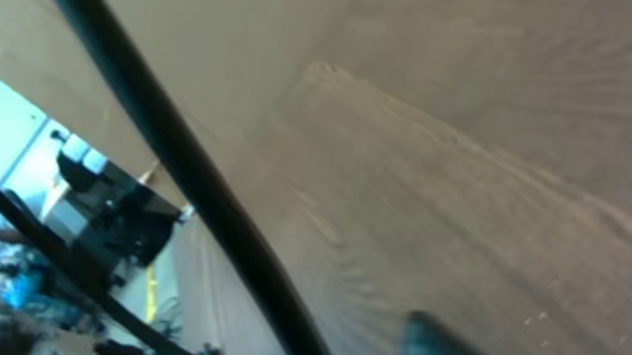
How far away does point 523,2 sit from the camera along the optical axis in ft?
2.096

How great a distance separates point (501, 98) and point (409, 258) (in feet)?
0.573

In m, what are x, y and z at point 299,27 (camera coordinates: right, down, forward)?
(-0.030, -0.265, 1.028)

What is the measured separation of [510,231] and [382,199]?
173 millimetres

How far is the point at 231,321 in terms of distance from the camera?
2.371 feet

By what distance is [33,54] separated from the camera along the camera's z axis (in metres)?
0.892

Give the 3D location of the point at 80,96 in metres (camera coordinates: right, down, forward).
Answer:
(-0.400, -0.136, 0.939)

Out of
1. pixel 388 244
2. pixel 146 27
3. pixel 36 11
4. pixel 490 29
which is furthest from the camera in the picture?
pixel 146 27

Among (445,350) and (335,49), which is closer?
(445,350)

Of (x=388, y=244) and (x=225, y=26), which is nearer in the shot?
(x=388, y=244)

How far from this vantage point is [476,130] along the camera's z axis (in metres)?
0.578

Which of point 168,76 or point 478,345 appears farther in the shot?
point 168,76

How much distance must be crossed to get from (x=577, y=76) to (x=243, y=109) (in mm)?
632

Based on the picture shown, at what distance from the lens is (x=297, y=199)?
30.57 inches

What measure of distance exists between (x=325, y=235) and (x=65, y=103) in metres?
0.536

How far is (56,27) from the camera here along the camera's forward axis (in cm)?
89.2

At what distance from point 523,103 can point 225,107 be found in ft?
1.962

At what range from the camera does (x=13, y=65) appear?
887mm

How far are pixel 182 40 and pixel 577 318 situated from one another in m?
0.766

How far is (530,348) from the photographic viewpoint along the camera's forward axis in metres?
0.410

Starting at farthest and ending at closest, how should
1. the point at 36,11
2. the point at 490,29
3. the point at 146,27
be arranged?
the point at 146,27 > the point at 36,11 > the point at 490,29

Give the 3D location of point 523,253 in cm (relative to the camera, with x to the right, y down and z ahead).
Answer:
(14.6, 5.3, 45.7)

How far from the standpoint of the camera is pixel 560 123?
1.647ft
